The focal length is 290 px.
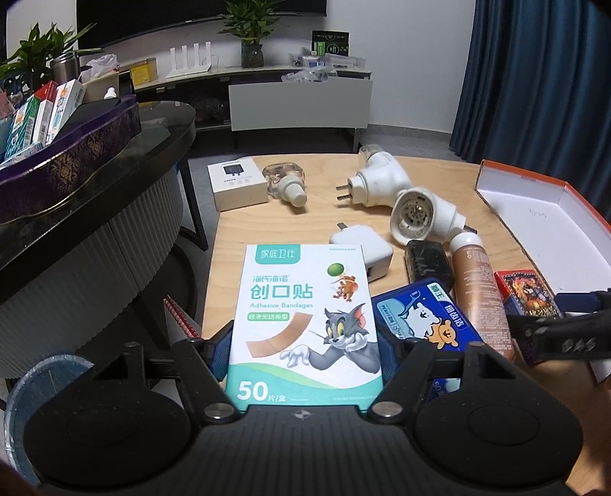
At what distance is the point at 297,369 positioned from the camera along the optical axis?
11.3cm

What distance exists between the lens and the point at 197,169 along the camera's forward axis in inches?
48.09

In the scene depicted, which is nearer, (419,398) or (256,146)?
(419,398)

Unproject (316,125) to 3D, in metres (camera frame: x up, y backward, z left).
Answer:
(0.586, -1.139, -0.052)

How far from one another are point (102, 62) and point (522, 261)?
1731 millimetres

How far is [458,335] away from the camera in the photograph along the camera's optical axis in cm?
14.1

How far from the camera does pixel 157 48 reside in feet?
3.564

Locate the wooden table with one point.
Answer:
(306, 168)

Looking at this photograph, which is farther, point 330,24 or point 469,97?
point 469,97

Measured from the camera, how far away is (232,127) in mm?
1092

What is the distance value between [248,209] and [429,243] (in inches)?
7.52

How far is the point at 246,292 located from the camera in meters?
0.141

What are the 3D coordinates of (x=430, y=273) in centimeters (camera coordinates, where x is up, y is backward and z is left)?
(-0.9, -20.2, -9.5)

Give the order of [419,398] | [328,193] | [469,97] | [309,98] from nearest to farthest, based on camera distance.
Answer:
1. [419,398]
2. [328,193]
3. [309,98]
4. [469,97]

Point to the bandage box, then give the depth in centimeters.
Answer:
(306, 324), 12.8 centimeters

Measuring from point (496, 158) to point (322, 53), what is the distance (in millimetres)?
1086

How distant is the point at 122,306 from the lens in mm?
348

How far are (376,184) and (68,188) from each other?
12.03 inches

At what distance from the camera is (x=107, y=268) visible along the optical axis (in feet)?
1.015
